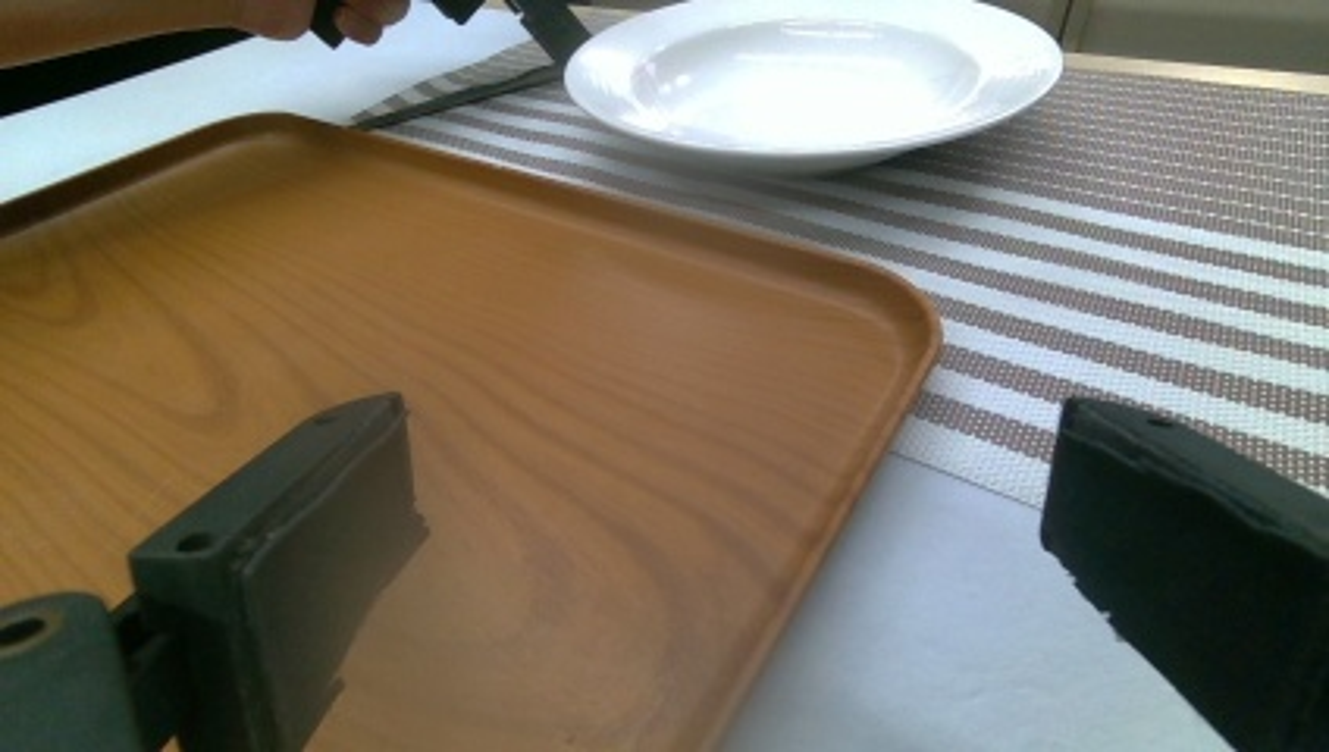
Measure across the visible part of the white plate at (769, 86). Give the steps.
Physical size ≈ 19.3 cm
Opposite edges: (568, 86), (1051, 86)
Size in the image = 1051 − 568 = 483 px
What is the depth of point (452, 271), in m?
0.249
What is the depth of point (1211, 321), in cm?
20.3
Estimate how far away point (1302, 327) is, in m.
0.198
